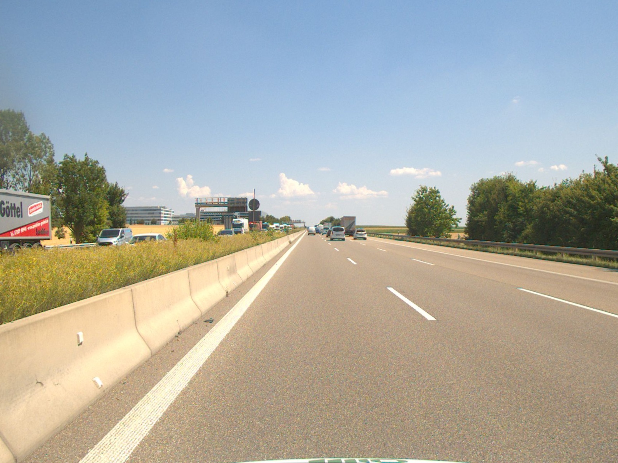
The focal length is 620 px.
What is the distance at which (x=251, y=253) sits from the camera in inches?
916

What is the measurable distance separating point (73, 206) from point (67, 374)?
6733cm

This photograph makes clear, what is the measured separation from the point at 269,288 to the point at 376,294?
3041mm

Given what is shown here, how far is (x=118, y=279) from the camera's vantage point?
8.50 m

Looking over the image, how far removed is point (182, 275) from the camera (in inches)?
409

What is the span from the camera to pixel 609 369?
23.0 feet

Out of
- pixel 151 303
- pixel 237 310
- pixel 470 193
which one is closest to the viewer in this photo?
pixel 151 303

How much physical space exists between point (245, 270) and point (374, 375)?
13305 millimetres

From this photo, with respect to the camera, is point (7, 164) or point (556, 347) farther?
point (7, 164)

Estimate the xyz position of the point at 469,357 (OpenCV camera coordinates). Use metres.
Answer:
(1.99, 1.49, 7.67)

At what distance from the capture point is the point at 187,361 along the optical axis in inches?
289

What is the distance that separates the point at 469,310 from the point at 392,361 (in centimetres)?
543

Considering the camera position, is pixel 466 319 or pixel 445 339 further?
pixel 466 319

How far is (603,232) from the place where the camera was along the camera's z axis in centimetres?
3481

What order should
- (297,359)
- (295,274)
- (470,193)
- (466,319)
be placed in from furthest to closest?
(470,193), (295,274), (466,319), (297,359)

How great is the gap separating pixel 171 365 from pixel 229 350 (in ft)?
3.34

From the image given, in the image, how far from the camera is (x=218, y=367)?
7084 millimetres

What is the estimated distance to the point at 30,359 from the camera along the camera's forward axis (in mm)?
4662

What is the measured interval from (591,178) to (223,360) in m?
37.0

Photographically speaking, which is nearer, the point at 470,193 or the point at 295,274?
the point at 295,274

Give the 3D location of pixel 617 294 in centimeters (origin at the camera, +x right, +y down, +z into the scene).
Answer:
(768, 151, 1537)

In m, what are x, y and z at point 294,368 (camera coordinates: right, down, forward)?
(-0.16, 1.47, 7.02)

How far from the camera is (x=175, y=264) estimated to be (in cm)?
1139
